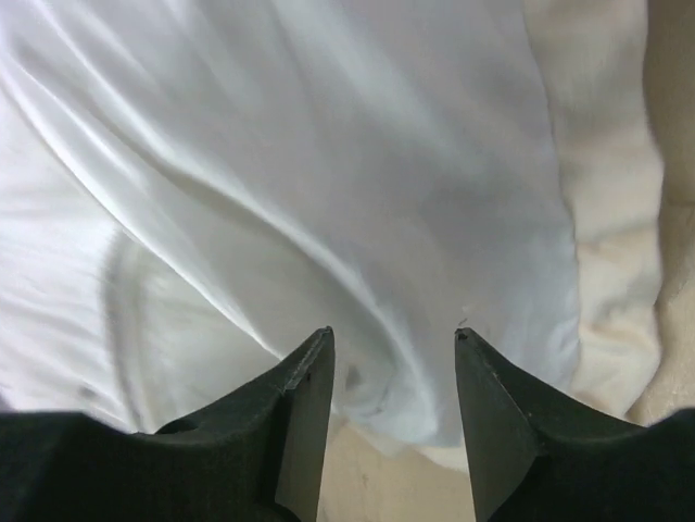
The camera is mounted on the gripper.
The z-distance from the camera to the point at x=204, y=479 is five centimetres.
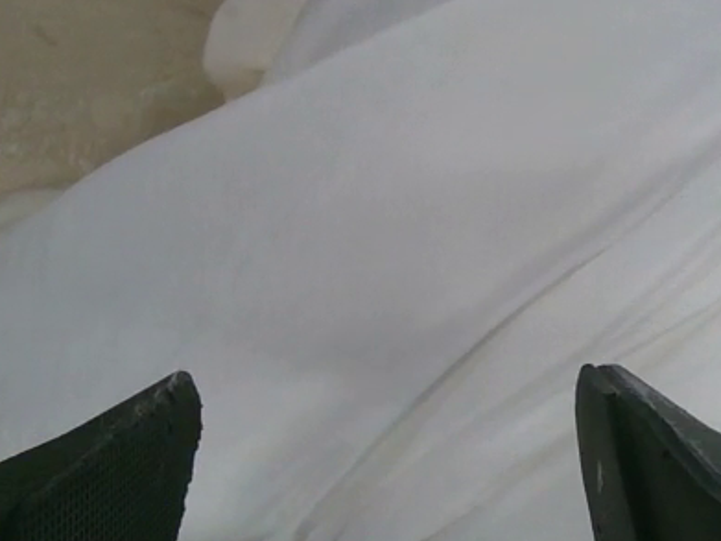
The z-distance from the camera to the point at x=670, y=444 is ten centimetres.
